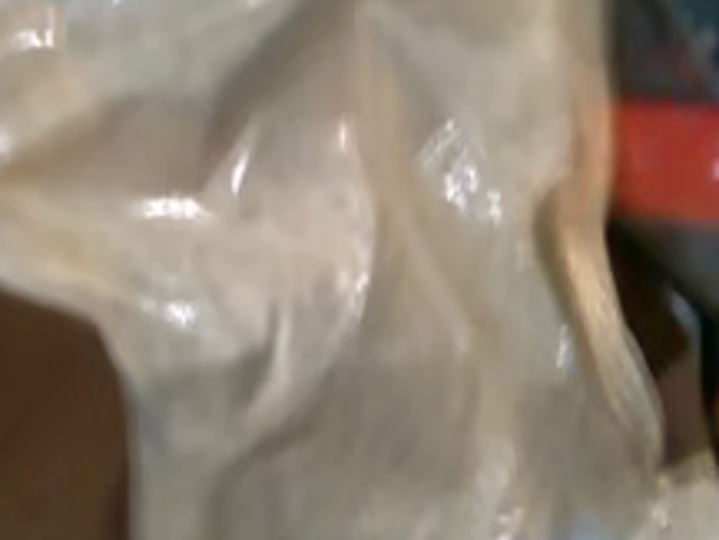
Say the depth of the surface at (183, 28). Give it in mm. It's about 230 mm away.
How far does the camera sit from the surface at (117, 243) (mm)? About 242 mm from the camera.
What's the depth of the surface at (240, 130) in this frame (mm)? Looks like 232 mm.
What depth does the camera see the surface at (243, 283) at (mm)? 241 mm.
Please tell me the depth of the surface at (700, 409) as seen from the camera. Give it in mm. Somewhere near 260 mm.
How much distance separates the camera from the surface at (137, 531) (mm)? It's about 271 mm away.
